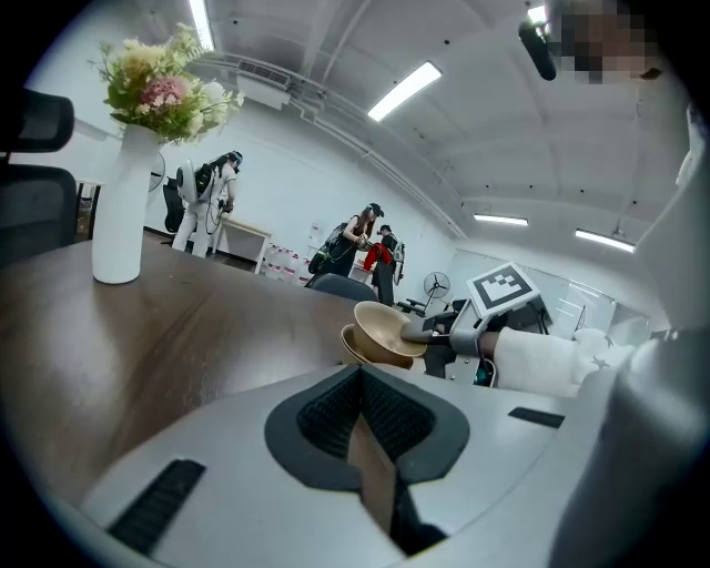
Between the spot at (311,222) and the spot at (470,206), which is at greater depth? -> The spot at (470,206)
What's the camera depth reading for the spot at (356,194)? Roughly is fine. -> Around 3.1 m
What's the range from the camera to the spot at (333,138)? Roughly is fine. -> Around 2.6 m
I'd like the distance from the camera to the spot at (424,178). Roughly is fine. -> Around 3.4 m
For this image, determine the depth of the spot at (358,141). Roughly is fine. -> Around 2.3 m
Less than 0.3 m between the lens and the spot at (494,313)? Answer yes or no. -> Yes
